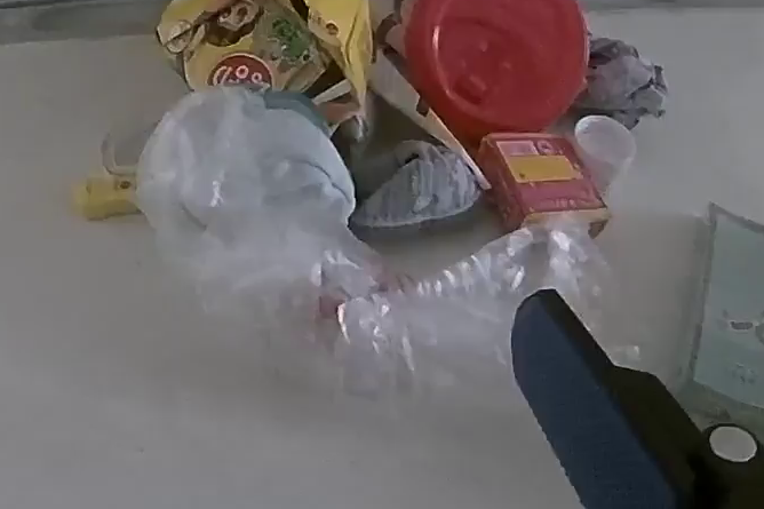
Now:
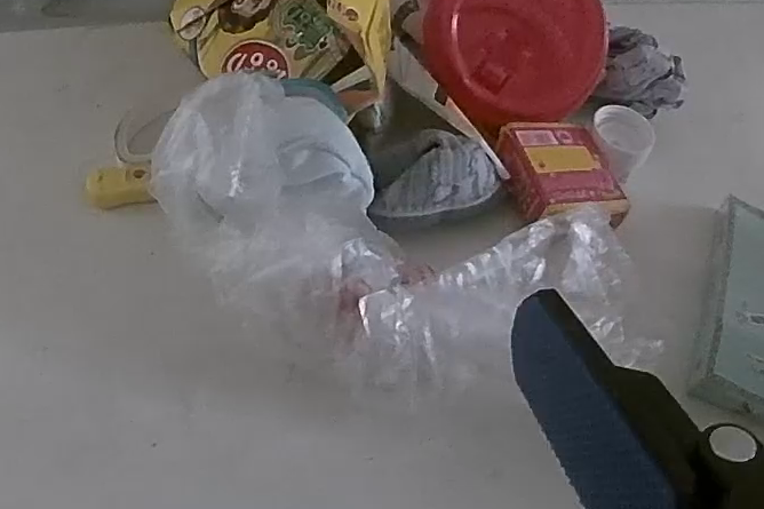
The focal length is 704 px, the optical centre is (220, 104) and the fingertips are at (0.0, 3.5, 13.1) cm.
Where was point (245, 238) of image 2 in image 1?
[228, 248]
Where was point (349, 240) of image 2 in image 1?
[328, 250]
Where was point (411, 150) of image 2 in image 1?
[392, 161]
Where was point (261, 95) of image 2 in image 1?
[243, 108]
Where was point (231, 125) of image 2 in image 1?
[214, 137]
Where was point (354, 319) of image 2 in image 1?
[333, 326]
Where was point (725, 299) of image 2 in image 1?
[706, 306]
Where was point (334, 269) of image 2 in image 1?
[313, 278]
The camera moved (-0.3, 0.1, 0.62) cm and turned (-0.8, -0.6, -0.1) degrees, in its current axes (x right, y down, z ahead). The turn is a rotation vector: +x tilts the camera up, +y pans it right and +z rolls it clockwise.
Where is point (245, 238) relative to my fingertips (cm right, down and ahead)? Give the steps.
Match in image 1: (228, 248)
Lens distortion: small
Without the rotation = (228, 248) rotated by (0.8, 0.6, 0.1) degrees = (235, 238)
Parallax in x = 235 - 245 = -10 px
Pixels from centre = 235 - 220 = 15 px
Depth = (focal length × move right - pixels from centre × move ahead) / parallax = (704 × (-0.3) - 15 × 0.62) / (-10) = (-211.2 - 9.3) / (-10) = -220.5 / (-10) = 22.1 cm
Right of the camera = (x - centre x) × depth / focal length = (245 - 220) × 22.1 / 704 = 0.8 cm
Down from the camera = (y - centre y) × depth / focal length = (238 - 104) × 22.1 / 704 = 4.2 cm
From the fingertips = (right, down, depth) - fingertips = (0.8, 4.2, 22.1) - (0.0, 3.5, 13.1) = (0.8, 0.7, 9.0) cm
Between the fingers? no
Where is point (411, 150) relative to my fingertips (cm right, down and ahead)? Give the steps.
Match in image 1: (392, 161)
Lens distortion: too large to triangulate
Estimated depth ≈ 25.3 cm
Right of the camera = (x - centre x) × depth / focal length = (411 - 220) × 25.3 / 704 = 6.9 cm
Down from the camera = (y - centre y) × depth / focal length = (150 - 104) × 25.3 / 704 = 1.7 cm
From the fingertips = (right, down, depth) - fingertips = (6.9, 1.7, 25.3) - (0.0, 3.5, 13.1) = (6.9, -1.8, 12.2) cm
Between the fingers? no
